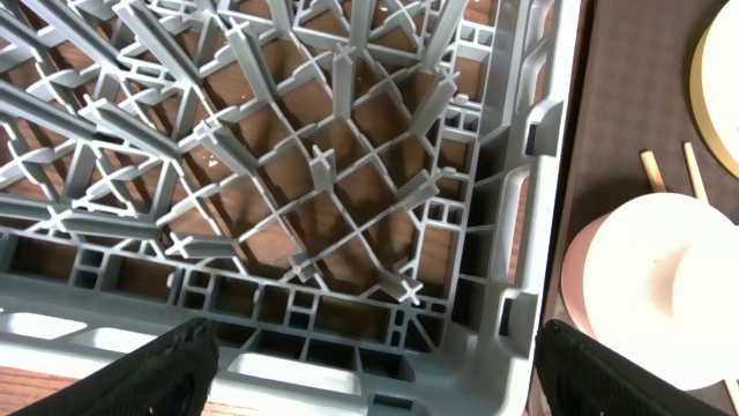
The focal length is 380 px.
How far away does the spot at (378, 266) sit from the point where this was shot, in inches? Roughly is fine.
Answer: ~10in
From this vantage point, how far off is the spot at (405, 203), in inches? Roughly is fine.
Answer: ~10in
How much distance separates the camera from the spot at (255, 207), in inches? Roughly is fine.
Answer: ~10in
Find the depth of the spot at (361, 57). In inches, please. Roughly is fine.
Answer: ~10in
The spot at (649, 42) from the spot at (255, 207), distance, in inches? Roughly is fine.
Answer: ~13in
Range to the spot at (56, 72), in inches? Roughly is fine.
Answer: ~10in
Give the depth of the spot at (56, 307) relative to the camera. In inches, please. Roughly is fine.
Answer: ~8in
what is distance between the spot at (378, 266) and the spot at (405, 203)
In inches, please. Roughly is fine.
Answer: ~2in
